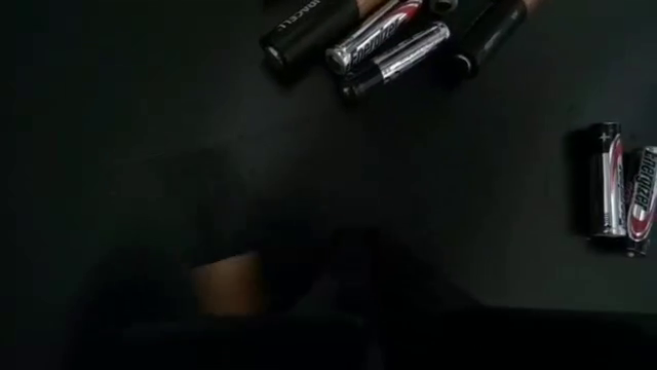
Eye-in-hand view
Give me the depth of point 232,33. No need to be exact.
Approximately 0.10m.
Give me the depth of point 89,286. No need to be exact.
Approximately 0.08m.
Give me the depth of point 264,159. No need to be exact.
Approximately 0.09m.
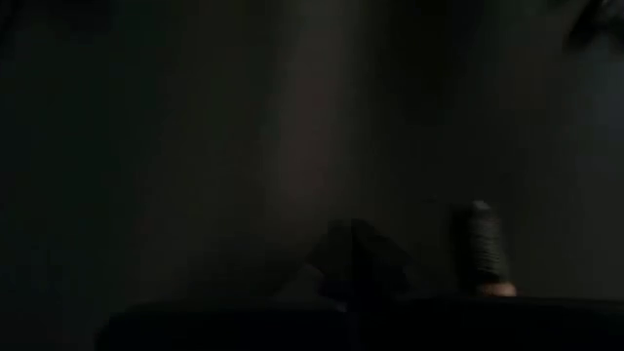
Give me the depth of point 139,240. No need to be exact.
Approximately 0.13m.
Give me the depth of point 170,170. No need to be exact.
Approximately 0.14m.
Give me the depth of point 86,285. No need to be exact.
Approximately 0.12m.
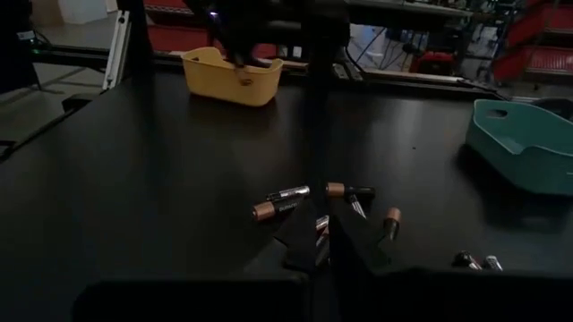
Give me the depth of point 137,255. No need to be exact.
Approximately 0.22m.
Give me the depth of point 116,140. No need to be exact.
Approximately 0.35m.
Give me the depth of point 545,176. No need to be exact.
Approximately 0.31m.
